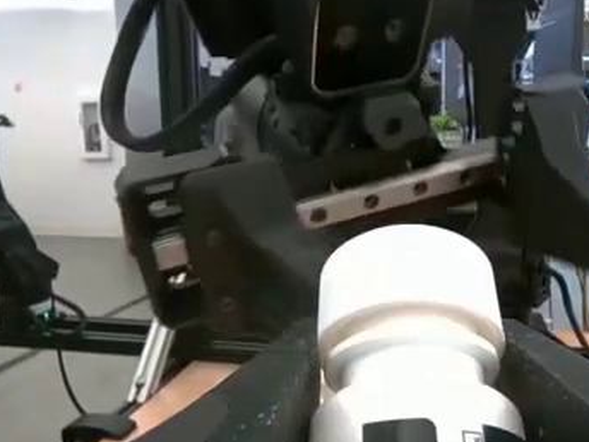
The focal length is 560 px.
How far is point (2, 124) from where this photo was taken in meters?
4.791

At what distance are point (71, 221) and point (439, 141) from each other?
5.043 meters

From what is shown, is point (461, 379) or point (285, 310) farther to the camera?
point (285, 310)

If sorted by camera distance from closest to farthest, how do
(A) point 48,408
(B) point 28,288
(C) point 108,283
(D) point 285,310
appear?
(D) point 285,310 → (B) point 28,288 → (A) point 48,408 → (C) point 108,283

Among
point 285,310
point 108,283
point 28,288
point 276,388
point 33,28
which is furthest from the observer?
point 33,28

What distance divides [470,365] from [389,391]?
0.014m

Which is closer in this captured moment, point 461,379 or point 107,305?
point 461,379

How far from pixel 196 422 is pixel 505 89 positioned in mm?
193

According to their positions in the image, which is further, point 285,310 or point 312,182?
point 312,182

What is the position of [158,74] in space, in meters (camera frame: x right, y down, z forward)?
(-0.142, -0.155, 0.618)

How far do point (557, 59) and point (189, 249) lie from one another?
90.0 cm

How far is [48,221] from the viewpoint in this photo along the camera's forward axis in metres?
4.902

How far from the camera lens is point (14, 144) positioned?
15.779 ft

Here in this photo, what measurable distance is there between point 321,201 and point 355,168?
0.019 m

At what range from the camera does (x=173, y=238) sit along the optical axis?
0.594ft

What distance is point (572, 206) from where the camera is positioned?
0.172 m

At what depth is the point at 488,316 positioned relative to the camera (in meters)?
0.084

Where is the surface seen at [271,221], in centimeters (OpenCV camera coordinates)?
(-0.6, 0.0, 16.1)

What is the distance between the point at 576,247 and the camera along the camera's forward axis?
174mm

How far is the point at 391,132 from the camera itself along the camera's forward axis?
0.201 meters

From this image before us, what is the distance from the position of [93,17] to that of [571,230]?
16.388ft

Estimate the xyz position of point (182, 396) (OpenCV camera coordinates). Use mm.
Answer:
(-112, 180, 578)

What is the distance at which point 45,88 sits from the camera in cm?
472.9
